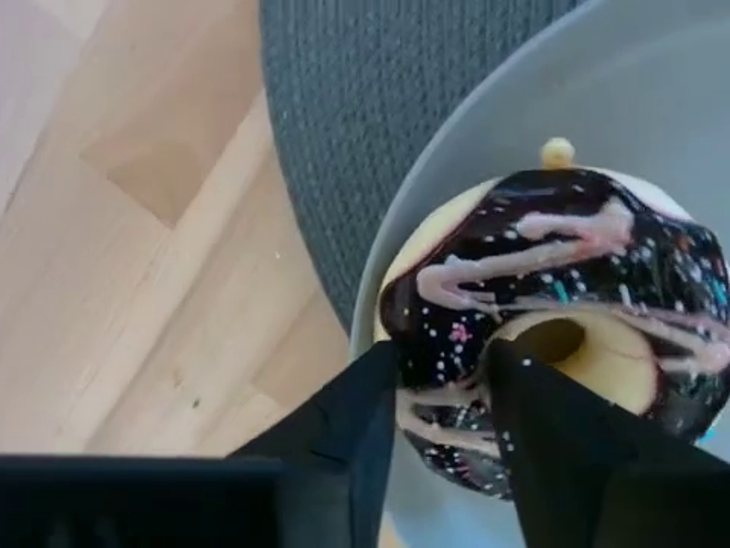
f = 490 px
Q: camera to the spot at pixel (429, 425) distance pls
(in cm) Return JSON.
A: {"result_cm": 11.0}
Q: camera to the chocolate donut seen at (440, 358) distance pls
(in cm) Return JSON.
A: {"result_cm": 10.5}
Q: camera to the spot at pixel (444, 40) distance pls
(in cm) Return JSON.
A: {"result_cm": 12.4}
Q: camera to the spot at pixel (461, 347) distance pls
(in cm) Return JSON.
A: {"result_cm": 10.3}
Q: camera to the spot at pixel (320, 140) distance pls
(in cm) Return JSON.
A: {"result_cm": 13.7}
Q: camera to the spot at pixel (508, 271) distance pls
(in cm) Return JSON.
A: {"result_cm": 9.9}
